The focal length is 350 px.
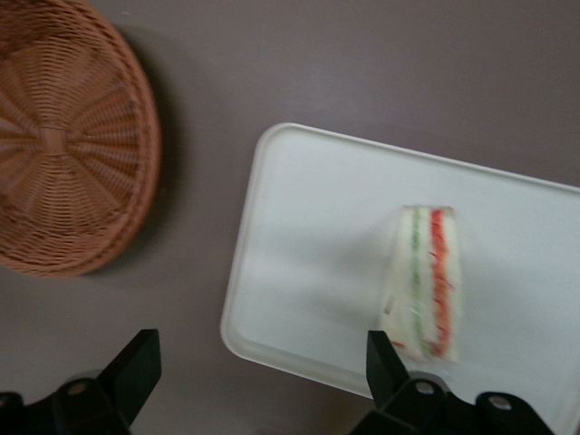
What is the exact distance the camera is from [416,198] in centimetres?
34.7

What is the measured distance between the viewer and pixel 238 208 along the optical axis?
382 mm

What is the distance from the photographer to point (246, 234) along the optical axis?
383 mm

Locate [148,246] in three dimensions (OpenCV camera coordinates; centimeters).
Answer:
(-16.8, 2.8, 40.9)

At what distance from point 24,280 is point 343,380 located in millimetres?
419

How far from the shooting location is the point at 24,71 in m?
0.385

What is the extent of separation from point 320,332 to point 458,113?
26.3 cm

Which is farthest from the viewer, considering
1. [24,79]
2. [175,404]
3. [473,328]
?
[175,404]

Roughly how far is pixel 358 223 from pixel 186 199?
19.0cm

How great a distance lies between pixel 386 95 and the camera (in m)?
0.337

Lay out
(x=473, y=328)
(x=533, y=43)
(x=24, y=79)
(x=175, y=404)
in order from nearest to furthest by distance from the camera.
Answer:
1. (x=533, y=43)
2. (x=473, y=328)
3. (x=24, y=79)
4. (x=175, y=404)

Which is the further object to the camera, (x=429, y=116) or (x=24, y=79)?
(x=24, y=79)

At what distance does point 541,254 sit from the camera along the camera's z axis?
33.4 cm

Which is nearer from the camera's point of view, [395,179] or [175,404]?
[395,179]

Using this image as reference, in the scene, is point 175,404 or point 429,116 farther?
point 175,404

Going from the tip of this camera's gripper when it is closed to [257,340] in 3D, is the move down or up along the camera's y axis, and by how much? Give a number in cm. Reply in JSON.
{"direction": "down", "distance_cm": 8.4}

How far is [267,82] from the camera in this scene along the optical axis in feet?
1.165

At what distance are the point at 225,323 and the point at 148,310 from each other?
0.330ft

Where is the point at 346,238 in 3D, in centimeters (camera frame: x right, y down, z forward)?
(5.6, 1.7, 36.7)

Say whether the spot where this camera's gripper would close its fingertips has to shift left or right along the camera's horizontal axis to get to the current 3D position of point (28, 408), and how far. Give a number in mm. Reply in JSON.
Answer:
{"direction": "left", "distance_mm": 65}

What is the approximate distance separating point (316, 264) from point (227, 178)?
0.133 metres

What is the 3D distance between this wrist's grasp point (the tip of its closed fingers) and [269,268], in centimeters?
22.4

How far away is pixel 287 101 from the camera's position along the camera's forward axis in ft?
1.163

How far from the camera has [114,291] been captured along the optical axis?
0.428 m

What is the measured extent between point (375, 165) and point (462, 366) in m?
0.230

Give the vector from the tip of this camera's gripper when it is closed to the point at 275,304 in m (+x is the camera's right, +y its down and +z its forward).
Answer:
(-0.007, 0.040, 0.230)

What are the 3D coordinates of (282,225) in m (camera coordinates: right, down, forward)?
(-0.011, 0.003, 0.376)
